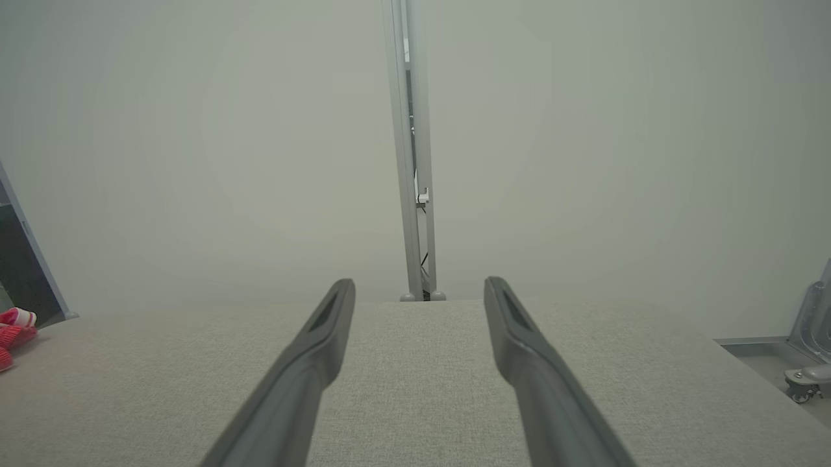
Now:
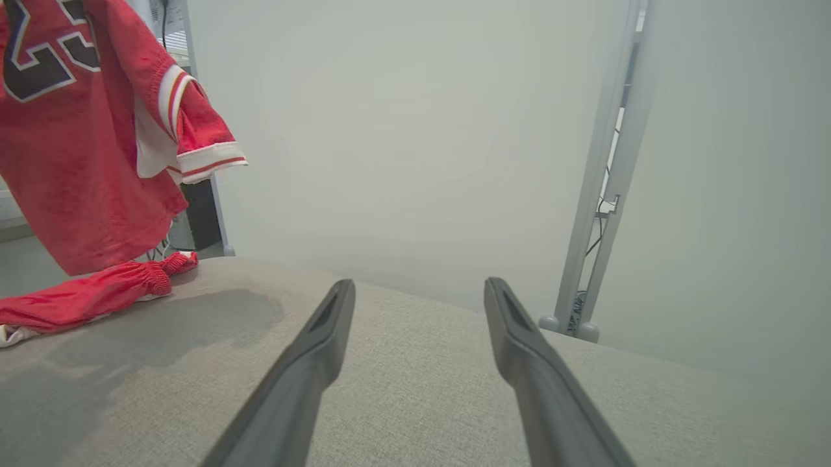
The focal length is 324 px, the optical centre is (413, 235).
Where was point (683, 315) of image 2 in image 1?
[493, 266]
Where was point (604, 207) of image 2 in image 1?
[421, 199]
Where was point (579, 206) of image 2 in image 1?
[402, 200]
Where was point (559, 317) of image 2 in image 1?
[414, 293]
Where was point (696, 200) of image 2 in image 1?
[478, 182]
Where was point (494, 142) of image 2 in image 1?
[325, 160]
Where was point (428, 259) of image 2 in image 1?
[294, 272]
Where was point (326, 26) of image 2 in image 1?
[139, 71]
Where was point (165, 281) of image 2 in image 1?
[4, 354]
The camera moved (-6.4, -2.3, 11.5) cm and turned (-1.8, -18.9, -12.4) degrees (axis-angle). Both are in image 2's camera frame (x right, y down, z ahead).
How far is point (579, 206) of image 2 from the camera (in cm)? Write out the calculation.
Match in image 1: (402, 200)
Lens distortion: small
Without the rotation = (402, 200) rotated by (1.8, 18.9, 12.4) degrees = (521, 198)
Disparity in x = 521 − 579 = -58 px
Pixels from centre = 521 − 413 = 108 px
Depth = (focal length × move right − pixels from centre × move ahead) ÷ disparity = (324 × (-6.4) − 108 × 11.5) ÷ (-58) = (-2073.6 − 1242) ÷ (-58) = -3315.6 ÷ (-58) = 57.2 cm
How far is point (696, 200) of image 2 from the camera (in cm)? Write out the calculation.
Match in image 1: (478, 182)
Lens distortion: too large to triangulate
Depth by eye ≈ 49.2 cm
